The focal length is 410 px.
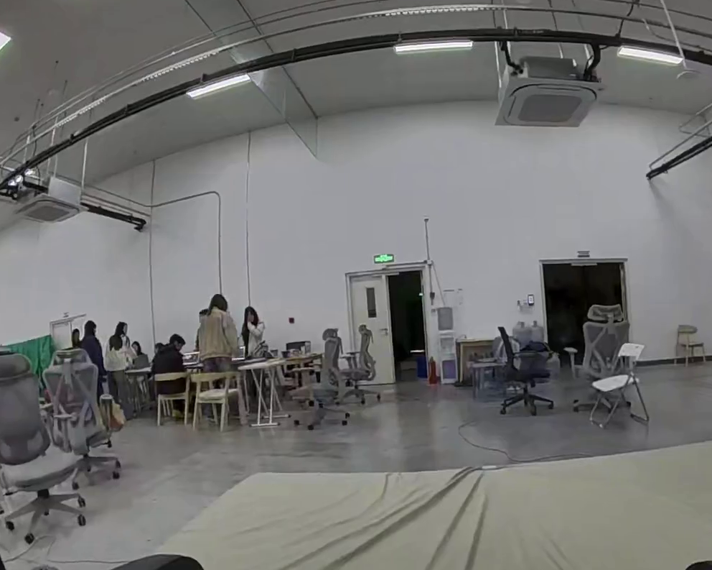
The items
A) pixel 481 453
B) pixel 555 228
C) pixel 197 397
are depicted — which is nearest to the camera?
pixel 481 453

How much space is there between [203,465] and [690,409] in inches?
193.79

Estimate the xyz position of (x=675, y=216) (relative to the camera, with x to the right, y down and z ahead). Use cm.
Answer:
(584.5, -158.0, 607.5)

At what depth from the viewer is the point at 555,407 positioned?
13.427 feet

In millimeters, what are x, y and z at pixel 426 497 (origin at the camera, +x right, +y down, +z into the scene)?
(202, 652, 1132)

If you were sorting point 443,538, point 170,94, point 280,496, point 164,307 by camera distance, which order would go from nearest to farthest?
1. point 443,538
2. point 280,496
3. point 170,94
4. point 164,307

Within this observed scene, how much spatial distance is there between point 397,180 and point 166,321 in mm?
5359

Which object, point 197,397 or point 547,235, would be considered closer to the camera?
point 197,397

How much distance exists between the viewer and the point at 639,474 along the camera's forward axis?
98.6cm

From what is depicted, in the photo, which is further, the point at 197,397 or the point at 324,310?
the point at 324,310

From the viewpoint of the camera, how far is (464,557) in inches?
29.60

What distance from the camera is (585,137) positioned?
6.63m

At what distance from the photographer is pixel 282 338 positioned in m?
7.55

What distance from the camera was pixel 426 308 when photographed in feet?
23.00

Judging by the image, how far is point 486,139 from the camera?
278.06 inches

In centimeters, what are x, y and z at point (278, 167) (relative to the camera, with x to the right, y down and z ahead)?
(-156.5, -230.9, 787.4)

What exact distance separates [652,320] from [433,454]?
560.4cm

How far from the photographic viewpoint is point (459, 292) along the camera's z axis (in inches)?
272.50

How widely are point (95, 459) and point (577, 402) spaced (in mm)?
5133

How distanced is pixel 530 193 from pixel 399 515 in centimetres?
689.3

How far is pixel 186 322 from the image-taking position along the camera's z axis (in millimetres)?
7986

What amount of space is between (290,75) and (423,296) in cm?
444.5

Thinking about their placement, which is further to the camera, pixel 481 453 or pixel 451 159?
pixel 451 159
